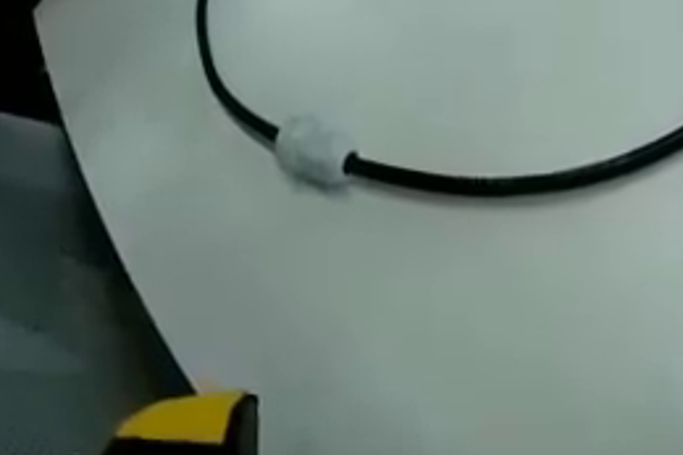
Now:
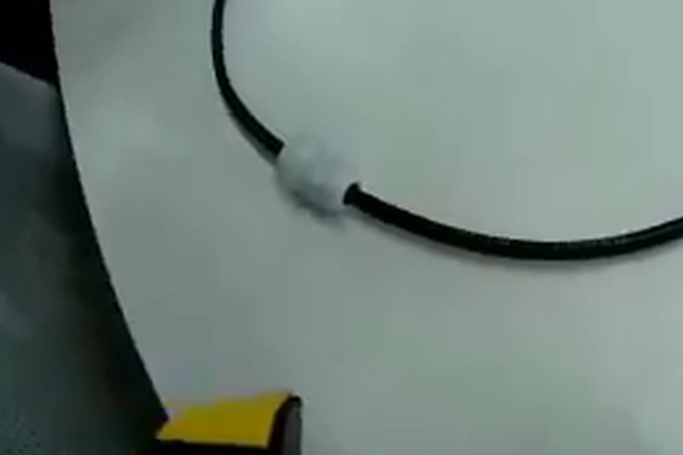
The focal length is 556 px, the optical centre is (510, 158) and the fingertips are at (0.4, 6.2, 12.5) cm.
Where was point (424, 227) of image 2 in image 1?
[424, 181]
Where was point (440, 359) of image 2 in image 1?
[457, 308]
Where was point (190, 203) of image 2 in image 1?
[201, 205]
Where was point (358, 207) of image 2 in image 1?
[359, 174]
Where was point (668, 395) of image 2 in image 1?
out of view
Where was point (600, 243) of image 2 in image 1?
[600, 166]
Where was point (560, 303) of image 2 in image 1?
[568, 234]
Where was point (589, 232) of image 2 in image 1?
[588, 158]
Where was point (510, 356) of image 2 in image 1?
[525, 295]
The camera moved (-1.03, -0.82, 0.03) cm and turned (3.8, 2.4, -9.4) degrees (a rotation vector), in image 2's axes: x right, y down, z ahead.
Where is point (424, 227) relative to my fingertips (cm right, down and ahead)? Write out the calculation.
In image 1: (424, 181)
Lens distortion: small
Corrected for the turn = (424, 181) rotated by (-3.8, -2.4, 9.4) degrees = (394, 202)
Shift in x = 394 − 424 = -30 px
Pixels from centre = 394 − 510 = -116 px
Depth = (focal length × move right − pixels from centre × move ahead) / shift = (556 × (-1.03) − (-116) × 0.03) / (-30) = (-572.68 − (-3.48)) / (-30) = -569.2 / (-30) = 19.0 cm
Right of the camera = (x − centre x) × depth / focal length = (424 − 510) × 19.0 / 556 = -2.9 cm
Down from the camera = (y − centre y) × depth / focal length = (227 − 158) × 19.0 / 556 = 2.4 cm
From the fingertips = (right, down, depth) − fingertips = (-2.9, 2.4, 19.0) − (0.4, 6.2, 12.5) = (-3.3, -3.8, 6.5) cm
Between the fingers? no
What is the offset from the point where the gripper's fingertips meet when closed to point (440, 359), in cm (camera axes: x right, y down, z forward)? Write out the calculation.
In image 1: (457, 308)
Lens distortion: small
Corrected for the turn = (457, 308) rotated by (-3.8, -2.4, 9.4) degrees = (405, 336)
Shift in x = 405 − 440 = -35 px
Pixels from centre = 405 − 510 = -105 px
Depth = (focal length × move right − pixels from centre × move ahead) / shift = (556 × (-1.03) − (-105) × 0.03) / (-35) = (-572.68 − (-3.15)) / (-35) = -569.53 / (-35) = 16.3 cm
Right of the camera ≈ -2.2 cm
Down from the camera ≈ 6.2 cm
From the fingertips = (right, down, depth) − fingertips = (-2.2, 6.2, 16.3) − (0.4, 6.2, 12.5) = (-2.6, 0.0, 3.8) cm
Between the fingers? no
